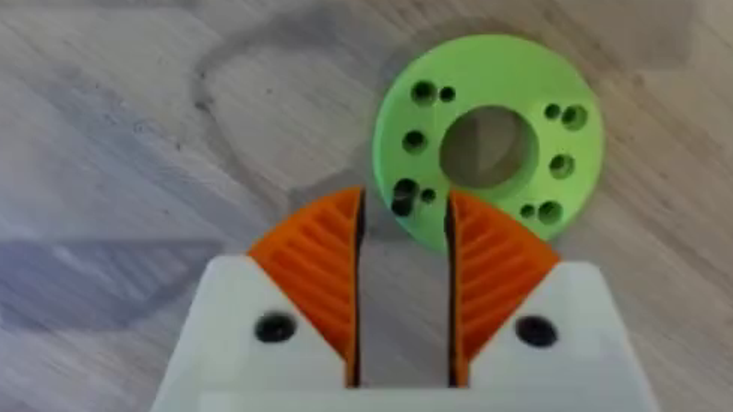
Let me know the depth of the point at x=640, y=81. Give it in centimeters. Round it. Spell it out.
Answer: Twenty-one centimetres
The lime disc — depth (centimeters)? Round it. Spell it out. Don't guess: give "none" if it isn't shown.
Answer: Twenty centimetres
